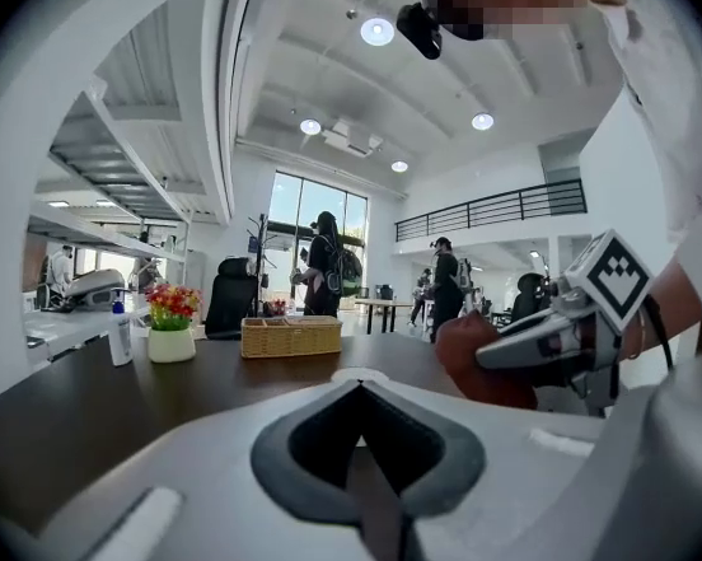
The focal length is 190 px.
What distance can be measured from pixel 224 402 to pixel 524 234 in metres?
5.139

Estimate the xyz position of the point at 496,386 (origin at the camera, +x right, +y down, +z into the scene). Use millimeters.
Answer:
(156, 113, 157)

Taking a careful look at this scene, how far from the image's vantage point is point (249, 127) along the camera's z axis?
4027 millimetres

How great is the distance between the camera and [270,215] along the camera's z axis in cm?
489.1

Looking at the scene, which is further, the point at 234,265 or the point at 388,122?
the point at 388,122

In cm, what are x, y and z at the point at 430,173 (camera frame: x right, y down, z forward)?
(253.0, -345.2, 539.2)

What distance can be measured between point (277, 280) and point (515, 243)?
599.9cm

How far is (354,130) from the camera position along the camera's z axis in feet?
14.113

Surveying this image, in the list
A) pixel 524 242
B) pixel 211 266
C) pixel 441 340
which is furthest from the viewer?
pixel 211 266

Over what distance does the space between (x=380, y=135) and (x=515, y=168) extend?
11.731ft

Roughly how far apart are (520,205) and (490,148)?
182.5 cm

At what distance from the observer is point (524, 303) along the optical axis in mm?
1075

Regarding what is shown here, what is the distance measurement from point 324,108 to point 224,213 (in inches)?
136.50

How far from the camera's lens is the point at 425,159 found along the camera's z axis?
529.1 centimetres

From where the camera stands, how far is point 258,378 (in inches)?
14.98

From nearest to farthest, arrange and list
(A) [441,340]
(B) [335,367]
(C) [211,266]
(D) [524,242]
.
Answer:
(A) [441,340], (B) [335,367], (D) [524,242], (C) [211,266]

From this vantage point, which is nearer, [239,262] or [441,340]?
[441,340]

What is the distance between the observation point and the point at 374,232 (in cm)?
612.5

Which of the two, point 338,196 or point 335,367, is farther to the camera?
point 338,196

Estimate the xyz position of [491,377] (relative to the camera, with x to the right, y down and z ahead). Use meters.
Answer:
(0.153, 0.106, 0.165)

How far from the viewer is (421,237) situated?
18.492ft

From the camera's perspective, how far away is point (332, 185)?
562.1cm

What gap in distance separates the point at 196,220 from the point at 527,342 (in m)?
5.544
